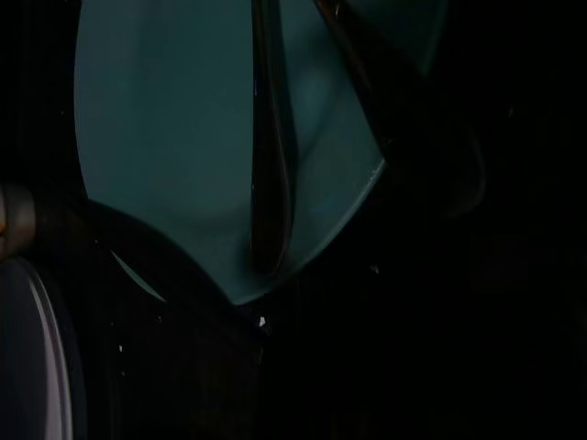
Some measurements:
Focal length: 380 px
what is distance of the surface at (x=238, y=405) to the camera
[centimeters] 15.9
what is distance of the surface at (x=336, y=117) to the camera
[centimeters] 9.1
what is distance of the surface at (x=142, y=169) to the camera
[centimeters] 17.1
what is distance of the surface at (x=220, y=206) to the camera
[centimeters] 13.8
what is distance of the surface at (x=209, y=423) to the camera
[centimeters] 17.4
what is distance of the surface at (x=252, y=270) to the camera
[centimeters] 11.2
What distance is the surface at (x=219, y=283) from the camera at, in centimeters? 11.9
